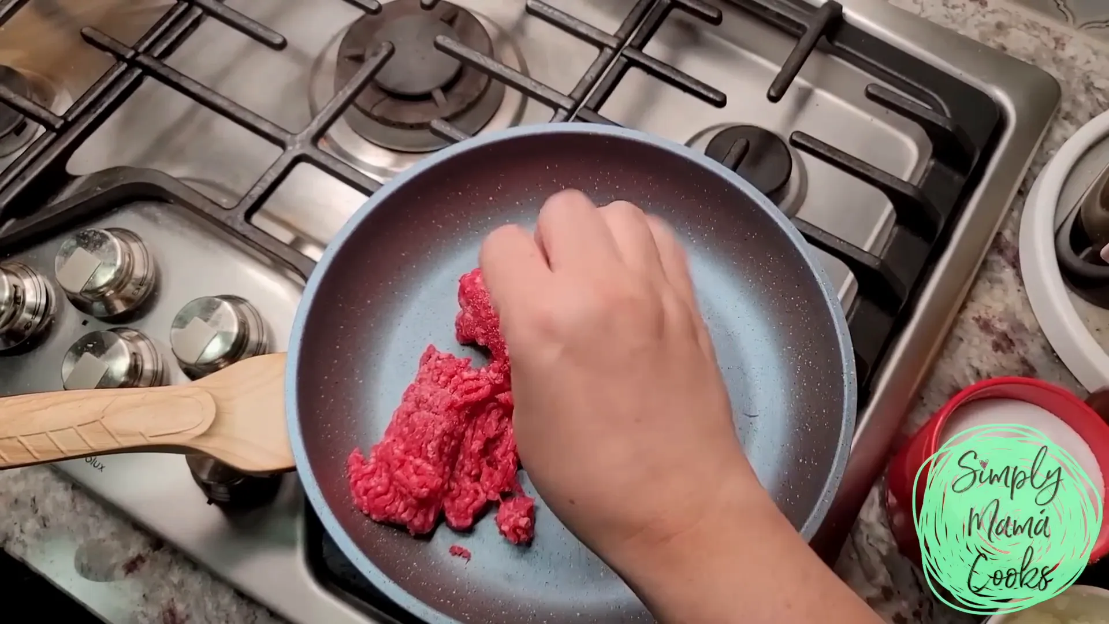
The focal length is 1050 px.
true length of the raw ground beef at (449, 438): 128 mm.
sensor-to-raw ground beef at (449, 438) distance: 512 mm.
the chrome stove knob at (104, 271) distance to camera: 504 mm.
